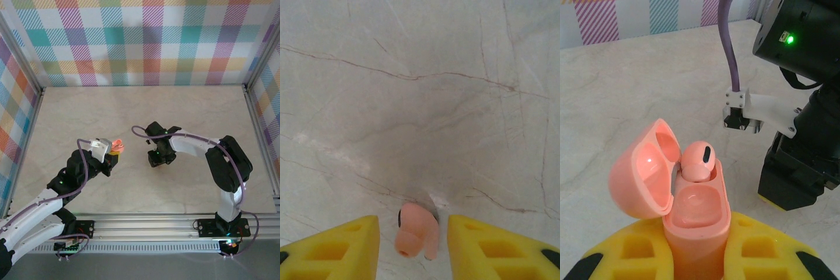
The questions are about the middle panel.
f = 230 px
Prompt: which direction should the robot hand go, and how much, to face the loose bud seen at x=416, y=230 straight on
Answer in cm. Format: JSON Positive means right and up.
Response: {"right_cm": 0.2, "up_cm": -0.6}

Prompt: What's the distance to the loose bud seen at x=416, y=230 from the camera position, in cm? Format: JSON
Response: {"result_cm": 9.9}

